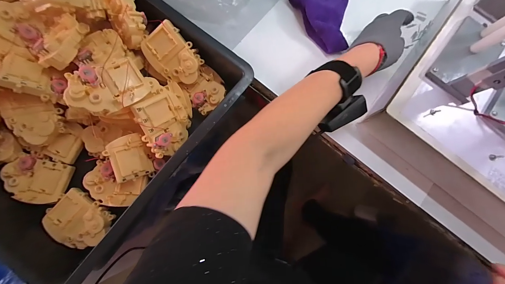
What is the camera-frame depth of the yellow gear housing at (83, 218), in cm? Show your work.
Opposite edges: (48, 208), (96, 245)
Physical size across the line of sight ≈ 9.4 cm
Size in pixels = √((96 − 48)² + (245 − 208)²) = 61 px
Focal length ≈ 220 px
Distance = focal length × physical size / size in pixels = 220 × 9.4 / 61 = 33.9 cm
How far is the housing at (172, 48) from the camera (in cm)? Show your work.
Opposite edges: (149, 34), (195, 81)
Physical size across the line of sight ≈ 11.1 cm
Size in pixels = √((195 − 149)² + (81 − 34)²) = 66 px
Distance = focal length × physical size / size in pixels = 220 × 11.1 / 66 = 37.0 cm
